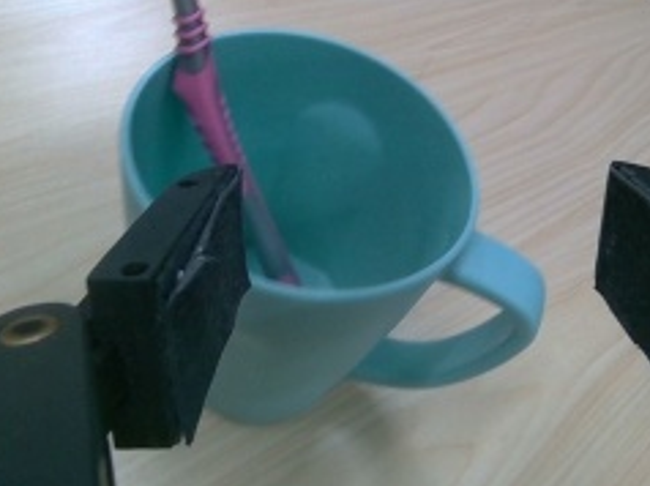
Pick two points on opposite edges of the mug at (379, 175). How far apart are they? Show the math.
True span ≈ 10.3 cm
Edges: (376, 382), (381, 60)
Span in the image = sqrt((381 - 376)^2 + (382 - 60)^2) = 322 px
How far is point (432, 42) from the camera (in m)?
0.38
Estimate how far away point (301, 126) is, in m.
0.19
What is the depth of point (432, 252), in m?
0.16
